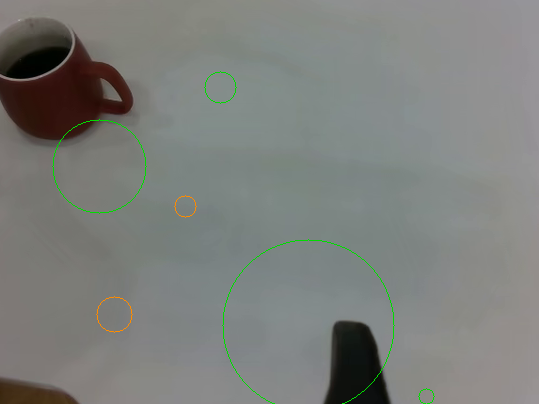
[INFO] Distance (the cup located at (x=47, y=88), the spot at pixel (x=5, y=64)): 2.5 inches.
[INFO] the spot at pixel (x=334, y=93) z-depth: 24.4 inches.
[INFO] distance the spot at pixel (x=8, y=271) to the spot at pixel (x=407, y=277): 14.1 inches.
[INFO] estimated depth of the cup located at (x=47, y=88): 20.5 inches.
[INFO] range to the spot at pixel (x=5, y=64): 21.6 inches.
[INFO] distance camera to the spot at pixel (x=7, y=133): 23.2 inches.
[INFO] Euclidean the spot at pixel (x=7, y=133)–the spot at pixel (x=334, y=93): 13.6 inches.
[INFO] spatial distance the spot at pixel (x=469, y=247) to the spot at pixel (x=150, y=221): 11.6 inches.
